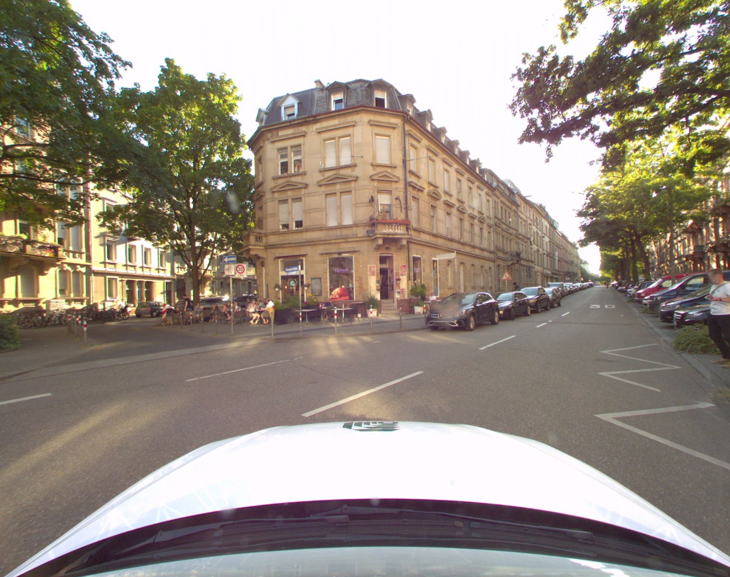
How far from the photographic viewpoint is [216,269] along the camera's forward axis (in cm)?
5137

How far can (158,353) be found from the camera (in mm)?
10167

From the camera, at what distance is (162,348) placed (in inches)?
431

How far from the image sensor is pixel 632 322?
14059 millimetres

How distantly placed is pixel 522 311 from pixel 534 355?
11.6m

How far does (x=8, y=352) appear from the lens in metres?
10.3

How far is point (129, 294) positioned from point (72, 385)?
3209 cm

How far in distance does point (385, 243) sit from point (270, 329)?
887cm

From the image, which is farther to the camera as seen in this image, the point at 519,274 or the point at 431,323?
the point at 519,274

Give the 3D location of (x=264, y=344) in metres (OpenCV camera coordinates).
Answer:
(-3.51, 1.94, 11.85)

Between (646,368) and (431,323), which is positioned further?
(431,323)

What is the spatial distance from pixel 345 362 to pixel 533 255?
5648 cm

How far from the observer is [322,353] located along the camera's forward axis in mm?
9107

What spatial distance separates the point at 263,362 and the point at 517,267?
4427 centimetres

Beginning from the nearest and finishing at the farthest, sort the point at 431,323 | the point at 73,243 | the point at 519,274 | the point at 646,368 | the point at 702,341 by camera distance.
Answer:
1. the point at 646,368
2. the point at 702,341
3. the point at 431,323
4. the point at 73,243
5. the point at 519,274

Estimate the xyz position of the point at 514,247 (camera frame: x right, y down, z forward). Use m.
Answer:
(19.97, -5.42, 45.33)

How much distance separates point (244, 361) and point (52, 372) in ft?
14.3

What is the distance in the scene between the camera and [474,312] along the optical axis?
1340 cm

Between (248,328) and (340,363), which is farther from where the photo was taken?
(248,328)

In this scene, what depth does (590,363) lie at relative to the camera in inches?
271

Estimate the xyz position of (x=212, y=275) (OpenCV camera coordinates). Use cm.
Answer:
(-2252, -183, 5028)

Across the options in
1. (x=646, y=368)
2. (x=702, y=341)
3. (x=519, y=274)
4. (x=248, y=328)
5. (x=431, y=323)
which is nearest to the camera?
(x=646, y=368)

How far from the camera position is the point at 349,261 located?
988 inches
